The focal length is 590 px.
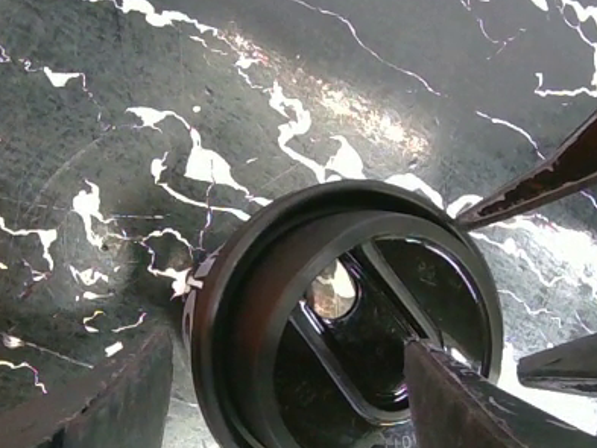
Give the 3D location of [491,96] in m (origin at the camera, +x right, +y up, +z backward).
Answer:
(0.094, 0.062, -0.294)

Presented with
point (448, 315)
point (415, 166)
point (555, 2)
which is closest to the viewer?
point (448, 315)

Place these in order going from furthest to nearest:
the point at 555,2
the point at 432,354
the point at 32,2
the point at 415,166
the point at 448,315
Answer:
the point at 555,2
the point at 415,166
the point at 32,2
the point at 448,315
the point at 432,354

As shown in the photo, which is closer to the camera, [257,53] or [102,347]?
[102,347]

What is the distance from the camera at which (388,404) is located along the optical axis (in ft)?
0.474

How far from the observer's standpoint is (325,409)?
5.40 inches

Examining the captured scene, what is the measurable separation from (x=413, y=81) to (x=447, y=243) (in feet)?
0.474

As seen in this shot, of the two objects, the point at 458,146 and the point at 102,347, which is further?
the point at 458,146

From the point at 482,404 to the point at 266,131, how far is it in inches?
6.84

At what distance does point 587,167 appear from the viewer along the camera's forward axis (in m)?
0.121

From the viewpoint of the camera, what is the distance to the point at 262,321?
132 mm

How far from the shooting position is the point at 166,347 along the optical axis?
138 millimetres

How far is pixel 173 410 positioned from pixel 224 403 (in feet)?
0.344

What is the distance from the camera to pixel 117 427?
9.9 centimetres

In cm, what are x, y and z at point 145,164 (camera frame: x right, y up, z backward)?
(-5.9, 2.2, -23.0)

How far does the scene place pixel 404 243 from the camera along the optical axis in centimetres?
14.9

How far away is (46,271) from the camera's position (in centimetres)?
21.5

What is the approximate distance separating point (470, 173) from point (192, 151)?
0.442 ft

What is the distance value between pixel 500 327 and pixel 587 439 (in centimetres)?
7.7

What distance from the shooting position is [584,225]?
0.316 m

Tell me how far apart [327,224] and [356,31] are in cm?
14.8

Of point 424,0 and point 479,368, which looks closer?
point 479,368

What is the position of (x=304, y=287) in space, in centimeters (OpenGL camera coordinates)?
(0.1, -1.4, -13.3)
